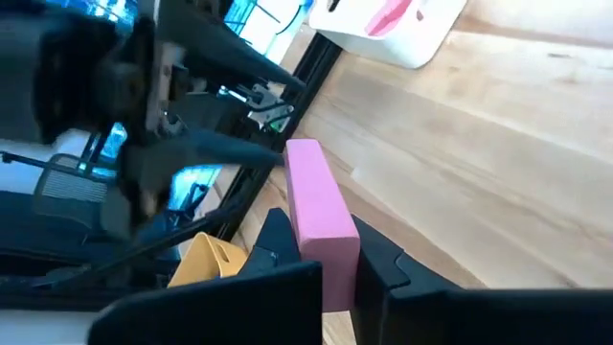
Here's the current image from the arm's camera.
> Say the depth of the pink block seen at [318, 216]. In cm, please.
9.2 cm
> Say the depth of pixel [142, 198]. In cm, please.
18.1 cm
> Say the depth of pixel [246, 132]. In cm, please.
53.8 cm
